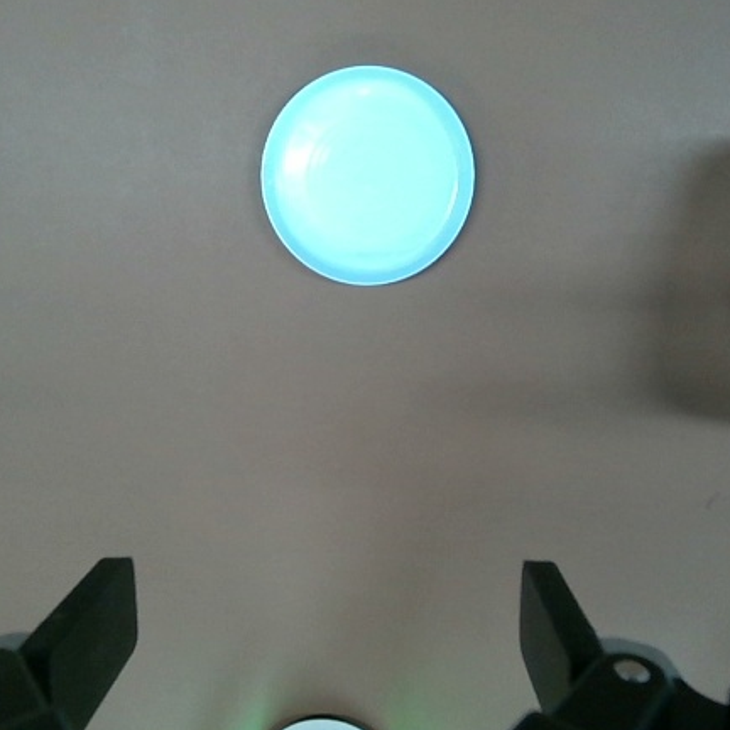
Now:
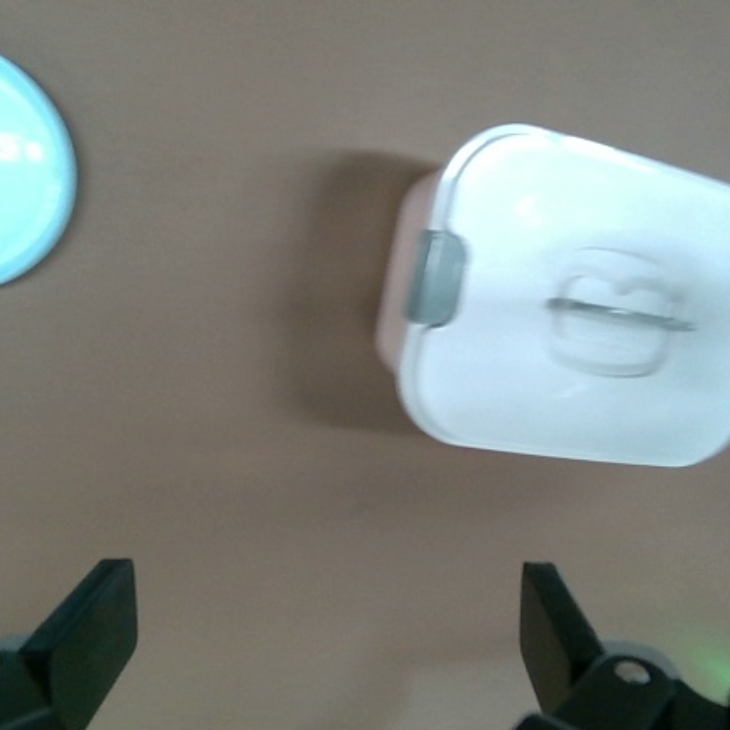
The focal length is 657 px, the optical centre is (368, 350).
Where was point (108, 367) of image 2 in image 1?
[489, 351]
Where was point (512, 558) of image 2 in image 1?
out of view
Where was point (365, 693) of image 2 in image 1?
[708, 688]
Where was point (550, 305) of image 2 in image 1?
out of view
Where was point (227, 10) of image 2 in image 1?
[616, 15]
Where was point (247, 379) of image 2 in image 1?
[613, 366]
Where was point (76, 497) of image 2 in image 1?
[454, 465]
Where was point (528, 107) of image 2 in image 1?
out of view
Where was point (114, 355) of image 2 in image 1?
[494, 340]
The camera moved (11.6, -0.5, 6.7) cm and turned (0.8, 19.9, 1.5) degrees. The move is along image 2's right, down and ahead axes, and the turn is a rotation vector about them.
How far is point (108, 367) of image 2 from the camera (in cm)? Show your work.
Match in image 1: (489, 351)
Lens distortion: small
Without the rotation = (489, 351) rotated by (-0.8, -19.9, -1.5) degrees = (259, 360)
Disparity in x = 259 − 108 = 151 px
Pixels from centre = 259 − 368 = -109 px
Depth = (focal length × move right − pixels from centre × move ahead) / disparity = (657 × 11.6 − (-109) × 6.7) / 151 = (7621.2 − (-730.3)) / 151 = 8351.5 / 151 = 55.3 cm
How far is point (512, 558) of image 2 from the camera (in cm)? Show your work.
Match in image 1: out of view, so can't triangulate
Depth ≈ 71.3 cm
